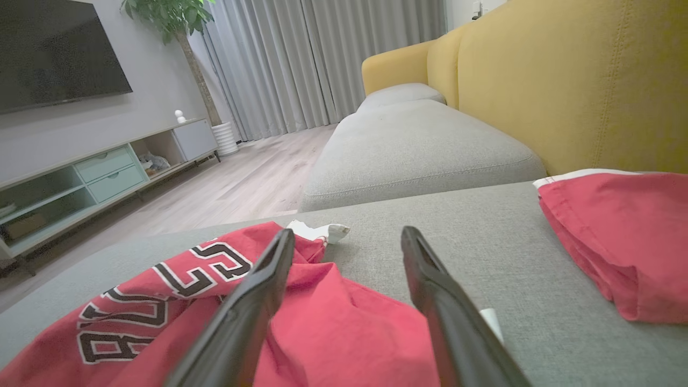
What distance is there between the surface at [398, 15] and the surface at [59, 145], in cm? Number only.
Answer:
335.4
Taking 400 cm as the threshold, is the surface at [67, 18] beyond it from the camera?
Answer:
no
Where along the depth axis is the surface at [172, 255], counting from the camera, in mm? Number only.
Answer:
393
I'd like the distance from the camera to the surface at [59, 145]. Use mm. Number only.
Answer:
1813
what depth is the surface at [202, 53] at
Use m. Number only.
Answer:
3.287
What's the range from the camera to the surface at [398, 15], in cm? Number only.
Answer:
291.7
